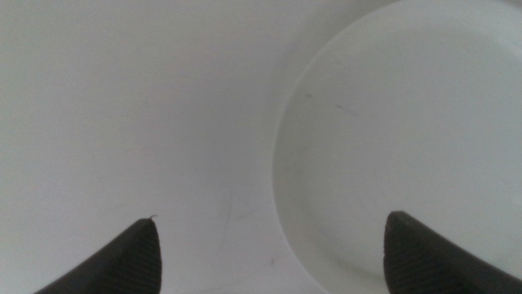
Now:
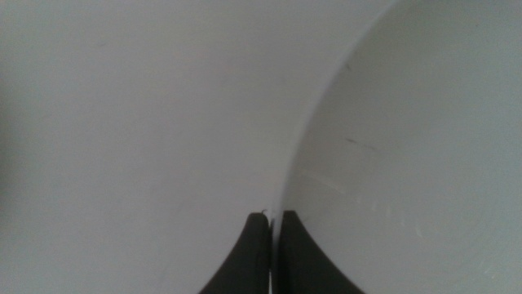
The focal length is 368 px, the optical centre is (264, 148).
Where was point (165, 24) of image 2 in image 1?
out of view
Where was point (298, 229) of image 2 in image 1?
on the gripper
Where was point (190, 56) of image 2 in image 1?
out of view
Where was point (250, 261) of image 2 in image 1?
on the gripper
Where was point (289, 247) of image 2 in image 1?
on the gripper
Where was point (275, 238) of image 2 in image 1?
on the gripper
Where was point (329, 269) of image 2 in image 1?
on the gripper
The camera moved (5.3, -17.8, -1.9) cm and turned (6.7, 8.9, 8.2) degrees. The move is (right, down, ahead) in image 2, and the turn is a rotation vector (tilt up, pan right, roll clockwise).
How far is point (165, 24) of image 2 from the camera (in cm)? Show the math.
Match in image 1: out of view, so can't triangulate
Depth ≈ 21.5 cm
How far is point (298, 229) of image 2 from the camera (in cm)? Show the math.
Match in image 1: it moves with the camera, so can't triangulate
Depth ≈ 10.2 cm
